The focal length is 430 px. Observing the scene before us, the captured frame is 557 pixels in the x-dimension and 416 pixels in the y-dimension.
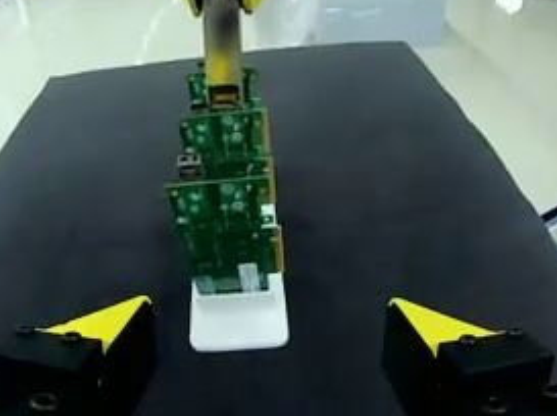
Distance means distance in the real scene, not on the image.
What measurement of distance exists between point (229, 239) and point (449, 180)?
295 mm

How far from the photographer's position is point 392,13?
231.6cm

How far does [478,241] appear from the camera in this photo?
1.316 feet

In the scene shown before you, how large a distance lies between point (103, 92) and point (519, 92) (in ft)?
7.416

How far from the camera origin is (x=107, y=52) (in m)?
2.652

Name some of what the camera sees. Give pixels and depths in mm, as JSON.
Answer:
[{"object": "slim bar", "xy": [215, 25], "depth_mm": 145}]

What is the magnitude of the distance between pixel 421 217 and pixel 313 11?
7.099 feet

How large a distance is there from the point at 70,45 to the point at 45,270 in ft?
9.903

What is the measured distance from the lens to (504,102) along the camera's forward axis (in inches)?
80.28

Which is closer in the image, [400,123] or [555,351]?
[555,351]

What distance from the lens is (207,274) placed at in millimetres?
316

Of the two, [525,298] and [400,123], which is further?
[400,123]

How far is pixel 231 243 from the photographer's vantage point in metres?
0.295

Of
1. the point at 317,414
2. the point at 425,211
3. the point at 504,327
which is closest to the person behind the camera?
the point at 317,414

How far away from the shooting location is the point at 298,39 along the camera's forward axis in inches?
99.48

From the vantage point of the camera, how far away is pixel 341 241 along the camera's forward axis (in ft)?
1.370

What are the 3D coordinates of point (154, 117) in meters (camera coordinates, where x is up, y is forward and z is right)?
(0.130, 0.602, -0.183)

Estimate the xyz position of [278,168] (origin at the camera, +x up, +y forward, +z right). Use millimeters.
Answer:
(47, 503, 0)
